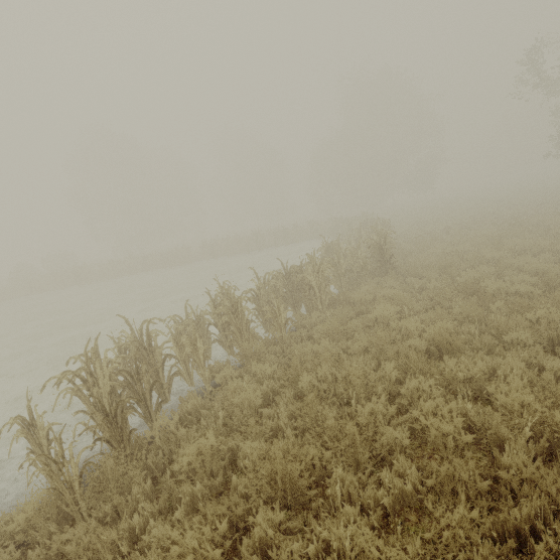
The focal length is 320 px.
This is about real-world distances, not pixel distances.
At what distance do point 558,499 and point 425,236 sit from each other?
53.2 feet

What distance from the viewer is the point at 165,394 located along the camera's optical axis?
6.86 meters

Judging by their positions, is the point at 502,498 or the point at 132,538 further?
the point at 132,538

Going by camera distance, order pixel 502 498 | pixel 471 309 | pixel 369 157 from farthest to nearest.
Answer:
pixel 369 157, pixel 471 309, pixel 502 498

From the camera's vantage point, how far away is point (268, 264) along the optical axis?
77.6ft

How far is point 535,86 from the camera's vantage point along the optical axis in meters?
21.5

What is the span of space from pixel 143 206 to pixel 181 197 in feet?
24.3

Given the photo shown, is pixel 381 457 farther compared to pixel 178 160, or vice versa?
pixel 178 160

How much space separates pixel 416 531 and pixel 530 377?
2.78 m

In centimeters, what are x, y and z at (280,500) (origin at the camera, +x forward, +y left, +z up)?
(376, -1, -254)

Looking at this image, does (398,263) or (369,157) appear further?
(369,157)

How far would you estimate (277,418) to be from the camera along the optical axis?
17.6 ft

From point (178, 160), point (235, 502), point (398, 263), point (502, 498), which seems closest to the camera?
point (502, 498)

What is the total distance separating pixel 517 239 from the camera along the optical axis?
13.2m

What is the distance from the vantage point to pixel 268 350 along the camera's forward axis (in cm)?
769

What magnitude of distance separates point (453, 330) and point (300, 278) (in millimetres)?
4494

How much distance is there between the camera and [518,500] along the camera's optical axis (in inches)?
124
